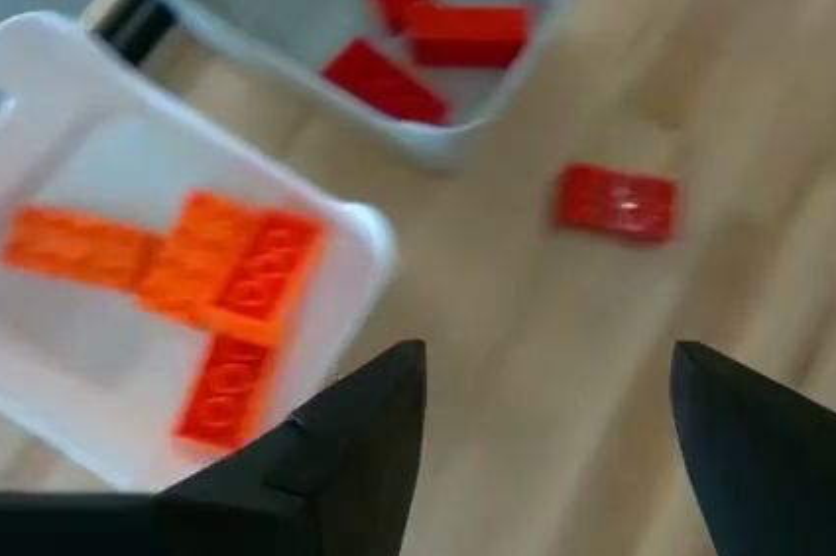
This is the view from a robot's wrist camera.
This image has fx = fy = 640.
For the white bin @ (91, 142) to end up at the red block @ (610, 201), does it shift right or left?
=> Right.
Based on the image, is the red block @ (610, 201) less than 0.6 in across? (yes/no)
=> No.
